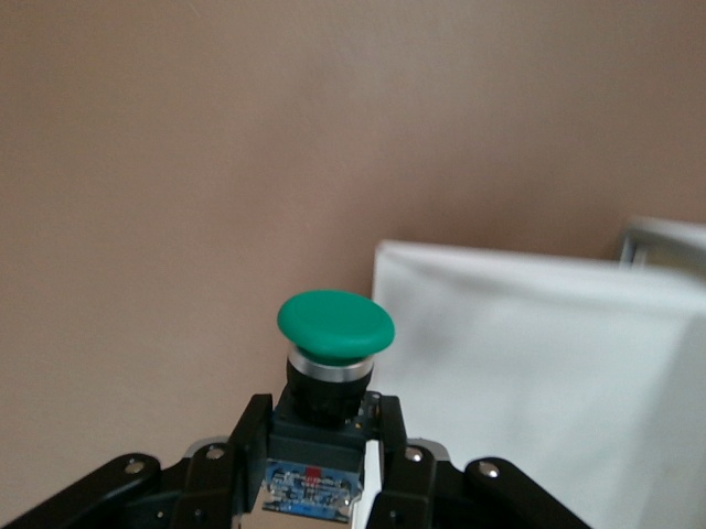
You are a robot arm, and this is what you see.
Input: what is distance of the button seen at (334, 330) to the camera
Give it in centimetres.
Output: 13.3 cm
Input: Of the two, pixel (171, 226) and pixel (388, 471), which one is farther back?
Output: pixel (171, 226)
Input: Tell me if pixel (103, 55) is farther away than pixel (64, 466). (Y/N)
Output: N
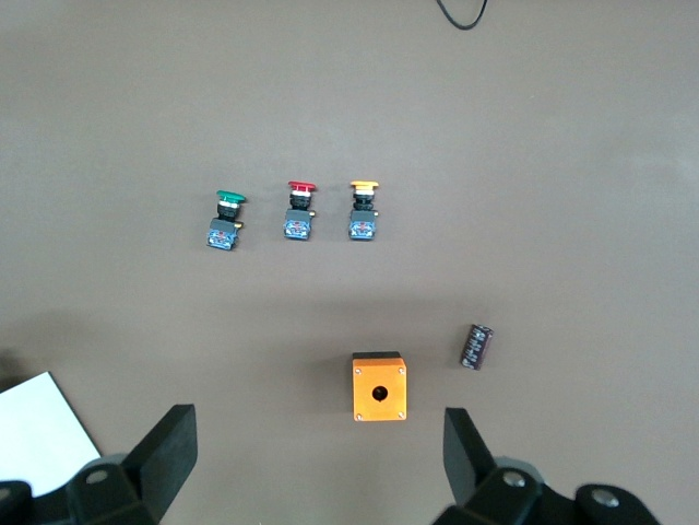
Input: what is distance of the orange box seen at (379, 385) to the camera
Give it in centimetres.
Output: 57.6 cm
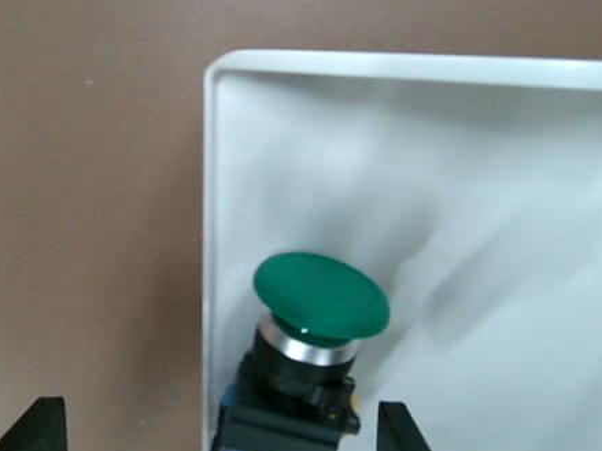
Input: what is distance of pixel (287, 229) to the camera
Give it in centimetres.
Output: 15.9 cm
